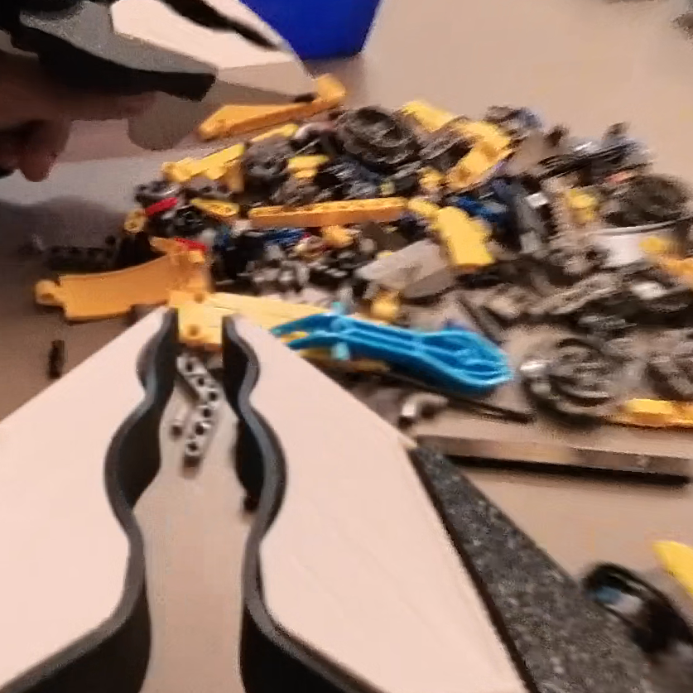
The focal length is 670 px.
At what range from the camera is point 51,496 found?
3.12 inches

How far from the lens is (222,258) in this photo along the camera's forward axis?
0.30m

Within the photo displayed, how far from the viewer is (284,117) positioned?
14.79 inches

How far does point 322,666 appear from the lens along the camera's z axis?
67 millimetres

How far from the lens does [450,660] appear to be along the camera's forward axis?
2.73 inches

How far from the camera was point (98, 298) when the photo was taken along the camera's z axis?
0.27 m

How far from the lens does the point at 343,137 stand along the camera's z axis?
348 mm

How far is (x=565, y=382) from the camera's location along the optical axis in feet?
0.92

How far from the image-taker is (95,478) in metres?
0.08
